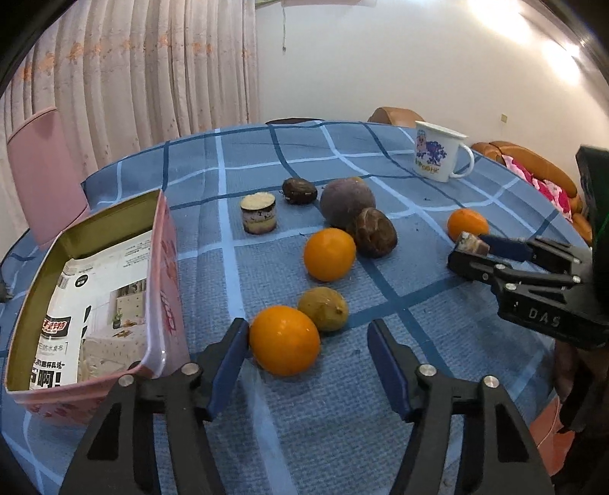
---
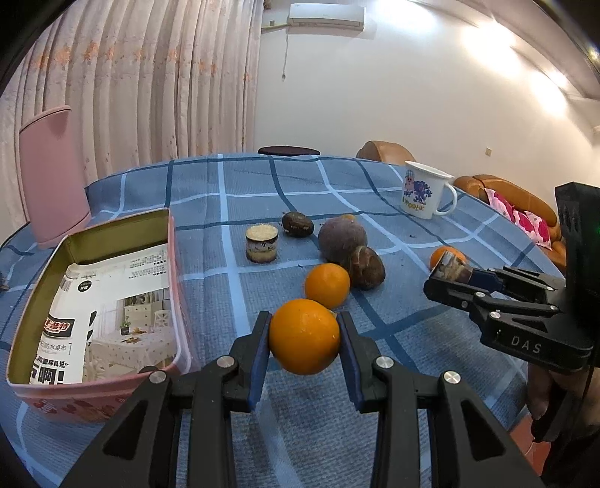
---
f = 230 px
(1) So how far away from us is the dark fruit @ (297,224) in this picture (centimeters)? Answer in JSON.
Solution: {"result_cm": 26.9}
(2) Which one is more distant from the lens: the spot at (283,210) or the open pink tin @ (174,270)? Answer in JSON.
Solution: {"result": "spot at (283,210)"}
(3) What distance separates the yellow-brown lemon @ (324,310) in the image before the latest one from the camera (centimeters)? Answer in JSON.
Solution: {"result_cm": 12.4}
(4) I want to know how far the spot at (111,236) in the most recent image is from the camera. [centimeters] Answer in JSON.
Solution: {"result_cm": 19.7}
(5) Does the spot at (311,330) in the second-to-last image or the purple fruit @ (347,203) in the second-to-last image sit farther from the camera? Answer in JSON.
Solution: {"result": "purple fruit @ (347,203) in the second-to-last image"}
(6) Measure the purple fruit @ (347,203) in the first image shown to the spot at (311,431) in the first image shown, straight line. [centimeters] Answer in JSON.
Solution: {"result_cm": 16.6}
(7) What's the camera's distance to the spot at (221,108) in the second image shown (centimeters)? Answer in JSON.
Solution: {"result_cm": 165.9}
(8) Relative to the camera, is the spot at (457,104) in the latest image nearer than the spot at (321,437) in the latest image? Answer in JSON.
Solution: {"result": false}
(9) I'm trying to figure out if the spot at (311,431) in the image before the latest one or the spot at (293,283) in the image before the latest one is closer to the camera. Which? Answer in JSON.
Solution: {"result": "spot at (311,431) in the image before the latest one"}
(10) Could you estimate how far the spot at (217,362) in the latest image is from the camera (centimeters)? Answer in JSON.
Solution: {"result_cm": 7.4}
